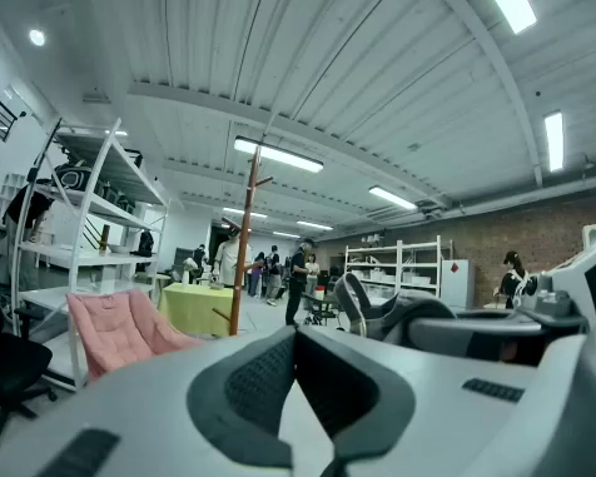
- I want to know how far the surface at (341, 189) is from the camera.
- Maybe 3.86 metres.
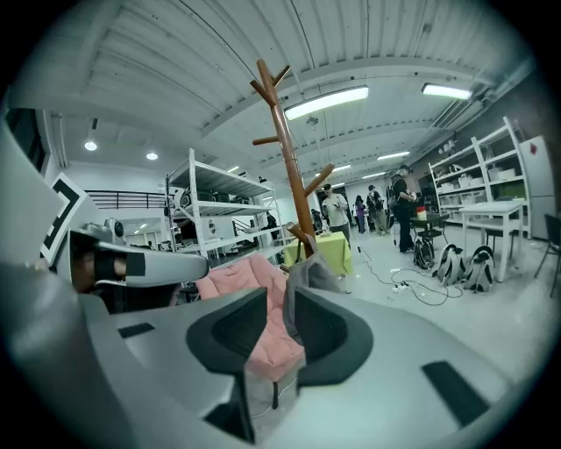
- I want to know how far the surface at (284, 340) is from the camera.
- Maybe 0.64 metres.
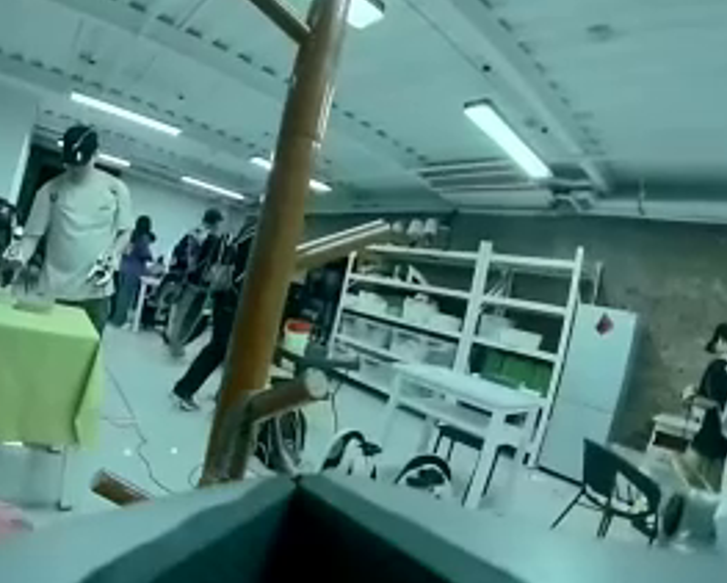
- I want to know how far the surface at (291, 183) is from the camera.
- Maybe 0.27 metres.
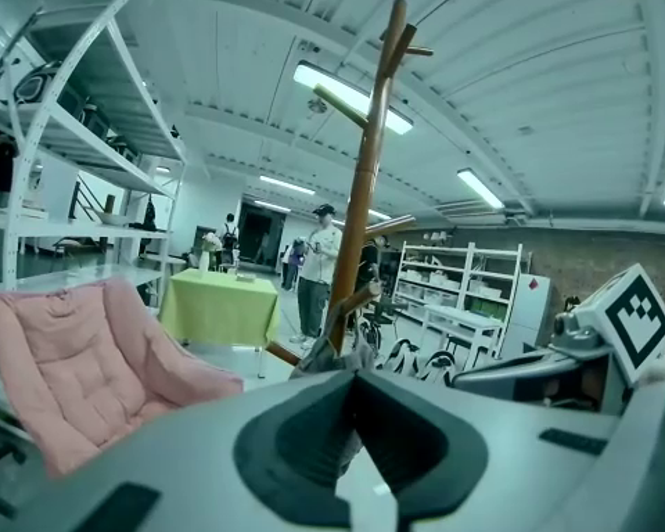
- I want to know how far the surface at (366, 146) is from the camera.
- Maybe 0.28 metres.
